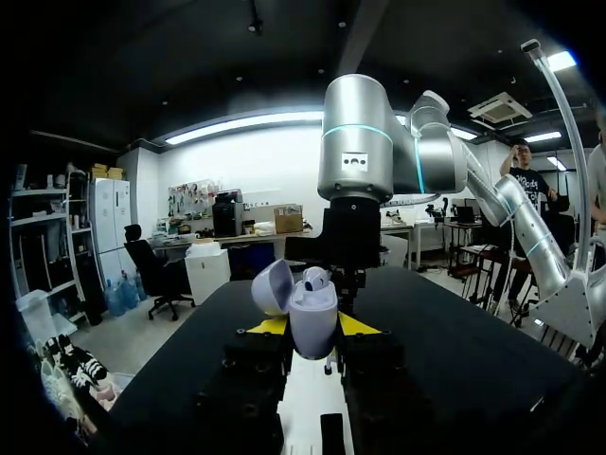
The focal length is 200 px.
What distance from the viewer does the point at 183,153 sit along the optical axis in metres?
2.87

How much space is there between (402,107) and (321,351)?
3.71m

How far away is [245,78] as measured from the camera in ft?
6.73

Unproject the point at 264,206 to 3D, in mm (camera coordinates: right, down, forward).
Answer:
(-784, -488, 2900)

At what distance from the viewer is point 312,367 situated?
0.25 m

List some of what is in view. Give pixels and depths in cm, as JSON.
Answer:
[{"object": "earbud case", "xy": [312, 323], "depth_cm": 9.1}]

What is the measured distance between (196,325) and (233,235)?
2.39 metres

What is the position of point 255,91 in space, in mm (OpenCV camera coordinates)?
(-941, -2240, 2329)

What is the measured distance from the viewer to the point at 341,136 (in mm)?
209

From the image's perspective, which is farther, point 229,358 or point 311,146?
point 311,146

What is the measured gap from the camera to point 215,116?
8.387 feet

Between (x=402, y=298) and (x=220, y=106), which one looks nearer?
(x=402, y=298)

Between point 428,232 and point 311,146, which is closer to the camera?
point 311,146

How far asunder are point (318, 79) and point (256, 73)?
91.7cm

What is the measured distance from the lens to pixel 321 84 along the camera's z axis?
2.36 meters

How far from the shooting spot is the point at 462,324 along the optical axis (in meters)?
0.29

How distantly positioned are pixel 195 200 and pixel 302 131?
215.4 centimetres

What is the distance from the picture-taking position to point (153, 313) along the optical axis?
1708 mm
